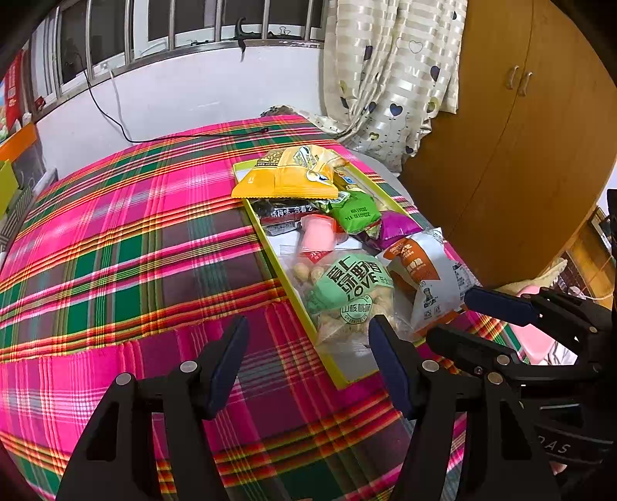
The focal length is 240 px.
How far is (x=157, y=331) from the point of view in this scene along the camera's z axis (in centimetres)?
16.9

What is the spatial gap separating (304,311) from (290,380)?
56mm

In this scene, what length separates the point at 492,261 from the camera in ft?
2.33

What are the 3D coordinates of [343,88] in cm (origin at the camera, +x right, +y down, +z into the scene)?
(11.7, -54.4, 61.0)

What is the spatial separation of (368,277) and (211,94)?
735mm

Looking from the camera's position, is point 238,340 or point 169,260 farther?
point 169,260

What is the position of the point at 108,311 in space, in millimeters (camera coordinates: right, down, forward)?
(-198, 52, 170)

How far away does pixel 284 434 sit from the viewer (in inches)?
5.27

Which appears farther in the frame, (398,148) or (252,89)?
(398,148)

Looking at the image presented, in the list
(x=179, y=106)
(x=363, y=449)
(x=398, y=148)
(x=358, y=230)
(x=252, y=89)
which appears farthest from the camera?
(x=398, y=148)

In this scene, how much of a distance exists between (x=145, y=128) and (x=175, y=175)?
0.46 m

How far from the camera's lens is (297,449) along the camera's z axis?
127 mm

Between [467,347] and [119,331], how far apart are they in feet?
0.87

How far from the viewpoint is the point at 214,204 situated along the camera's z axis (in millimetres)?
279

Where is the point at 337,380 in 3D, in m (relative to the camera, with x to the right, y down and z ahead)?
(0.021, 0.083, 0.145)

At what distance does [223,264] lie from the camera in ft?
0.73

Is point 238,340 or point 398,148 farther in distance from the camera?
point 398,148

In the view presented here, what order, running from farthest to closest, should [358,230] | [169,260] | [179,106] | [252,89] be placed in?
[252,89]
[179,106]
[169,260]
[358,230]

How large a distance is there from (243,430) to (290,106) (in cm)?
79.6

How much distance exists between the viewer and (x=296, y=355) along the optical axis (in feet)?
0.57

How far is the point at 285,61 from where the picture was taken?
55.3 centimetres

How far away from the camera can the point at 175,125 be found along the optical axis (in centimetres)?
58.0

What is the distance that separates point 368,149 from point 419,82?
352 millimetres
